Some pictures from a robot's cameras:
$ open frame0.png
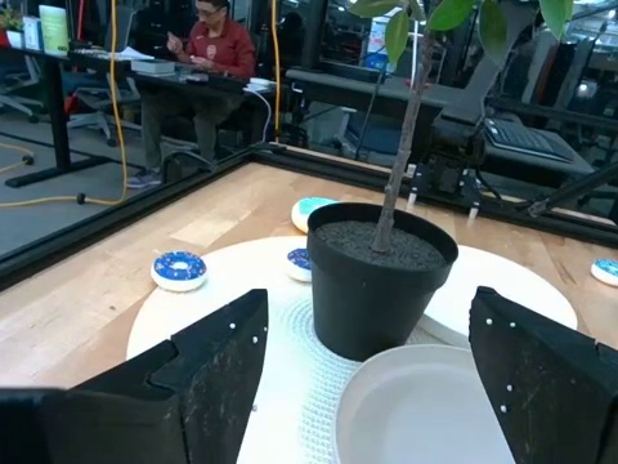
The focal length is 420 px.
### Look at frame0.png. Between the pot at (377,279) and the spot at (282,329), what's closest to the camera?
pot at (377,279)

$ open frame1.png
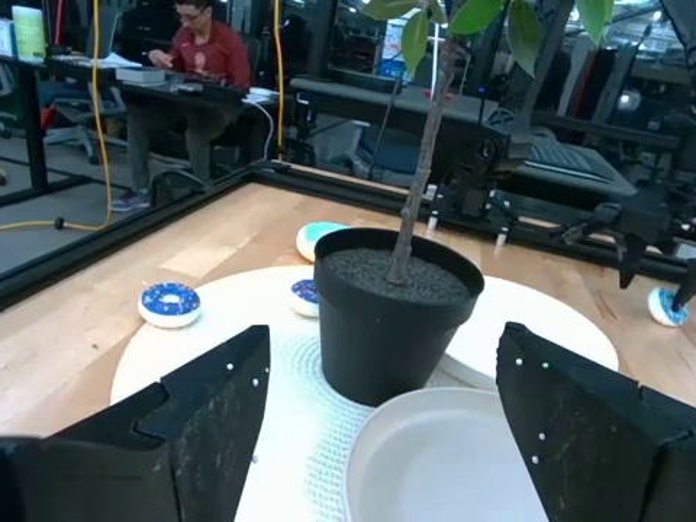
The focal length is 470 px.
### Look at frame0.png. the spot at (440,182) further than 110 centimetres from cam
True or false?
False

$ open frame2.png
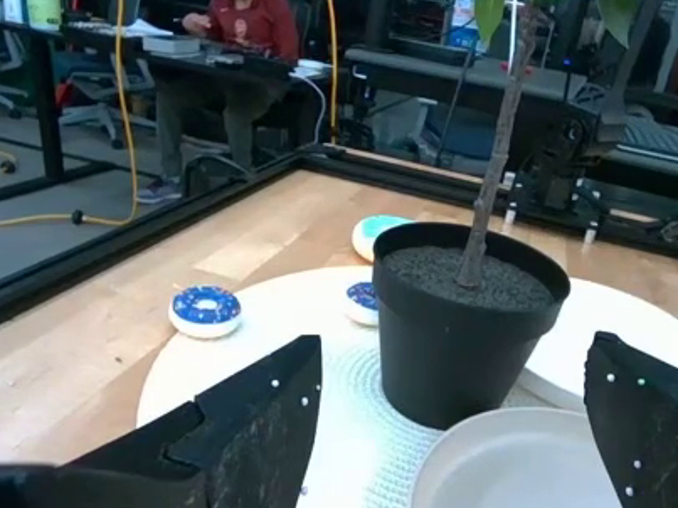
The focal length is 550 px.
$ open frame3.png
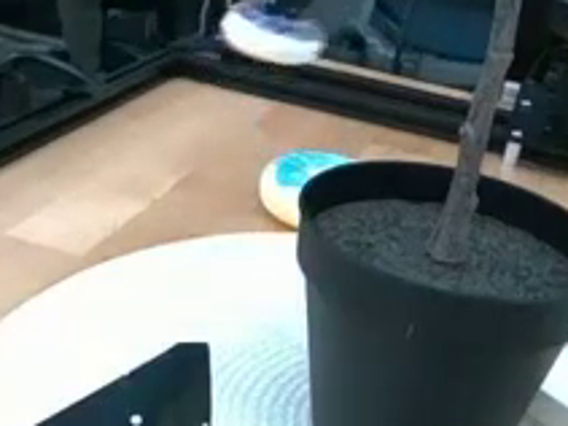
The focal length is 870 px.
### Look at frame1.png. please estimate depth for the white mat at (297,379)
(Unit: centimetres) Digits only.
35.3

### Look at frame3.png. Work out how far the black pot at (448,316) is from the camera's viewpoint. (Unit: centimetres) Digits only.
28.5

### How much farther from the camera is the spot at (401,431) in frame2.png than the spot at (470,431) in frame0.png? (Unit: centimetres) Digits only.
4.6

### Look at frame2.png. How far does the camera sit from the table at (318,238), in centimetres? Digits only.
59.0

